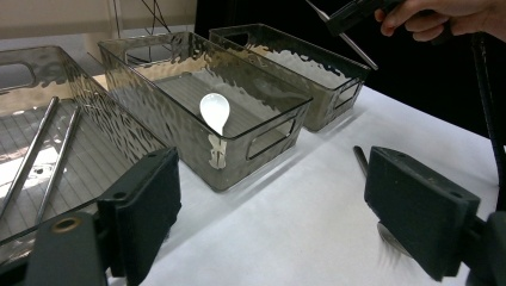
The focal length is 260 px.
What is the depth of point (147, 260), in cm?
7.2
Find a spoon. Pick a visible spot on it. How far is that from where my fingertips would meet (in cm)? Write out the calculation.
Where the fingertips would meet: pixel (276, 158), depth ≈ 11.2 cm
Spoon: pixel (215, 106), depth ≈ 37.0 cm
Ahead = object depth - fingertip depth = 37.0 - 11.2 = 25.8 cm
Right of the fingertips ≈ -6.3 cm
Down from the fingertips ≈ -5.8 cm
Straight-line distance = √(ahead² + right² + down²) = √(25.8² + (-6.3)² + (-5.8)²) = 27.2 cm
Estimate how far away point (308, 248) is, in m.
0.24
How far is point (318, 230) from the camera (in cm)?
26.2
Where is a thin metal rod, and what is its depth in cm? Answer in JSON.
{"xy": [30, 155], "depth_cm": 26.6}
